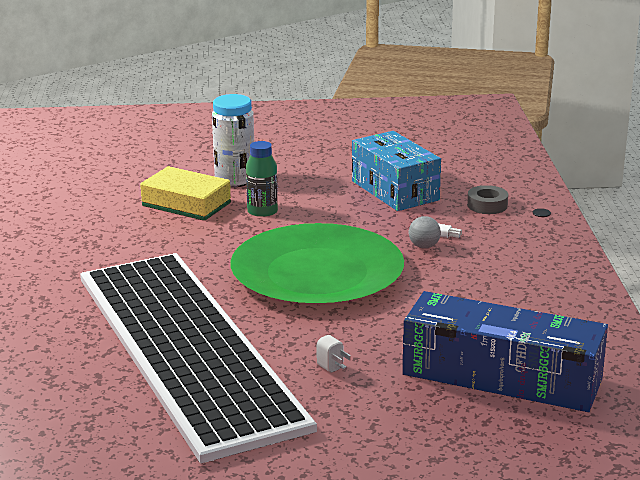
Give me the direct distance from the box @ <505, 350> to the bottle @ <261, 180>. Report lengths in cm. 54 cm
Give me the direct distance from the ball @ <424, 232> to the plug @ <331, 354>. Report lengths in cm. 32 cm
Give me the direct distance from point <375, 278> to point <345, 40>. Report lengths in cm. 295 cm
